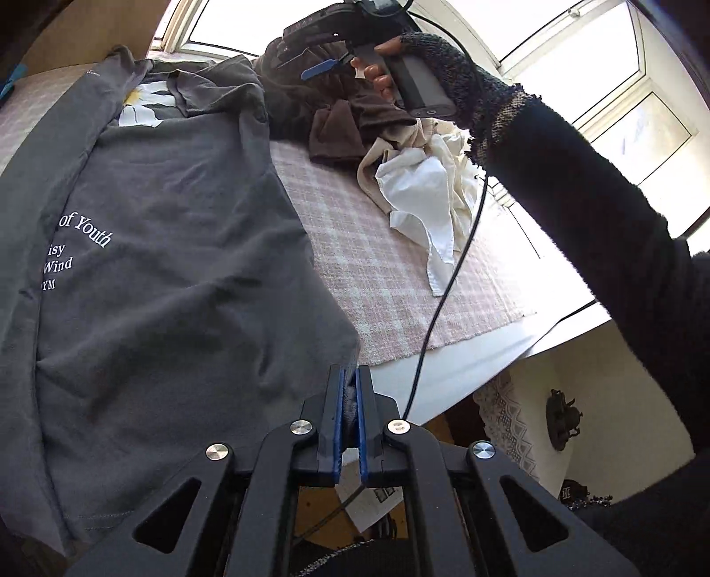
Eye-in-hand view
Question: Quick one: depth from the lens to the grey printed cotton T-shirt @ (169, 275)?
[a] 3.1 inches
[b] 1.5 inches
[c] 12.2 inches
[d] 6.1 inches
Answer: d

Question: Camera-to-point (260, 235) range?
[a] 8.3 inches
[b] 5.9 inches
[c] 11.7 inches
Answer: a

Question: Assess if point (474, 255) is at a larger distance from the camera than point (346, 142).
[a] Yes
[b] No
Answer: a

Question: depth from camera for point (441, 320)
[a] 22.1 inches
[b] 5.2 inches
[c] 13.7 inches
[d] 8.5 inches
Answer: c

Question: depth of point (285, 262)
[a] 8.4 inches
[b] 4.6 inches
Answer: a

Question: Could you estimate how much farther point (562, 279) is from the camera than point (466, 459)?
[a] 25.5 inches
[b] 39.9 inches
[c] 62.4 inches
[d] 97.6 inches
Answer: b

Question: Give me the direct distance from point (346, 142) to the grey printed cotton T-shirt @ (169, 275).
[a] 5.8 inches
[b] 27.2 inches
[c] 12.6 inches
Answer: c

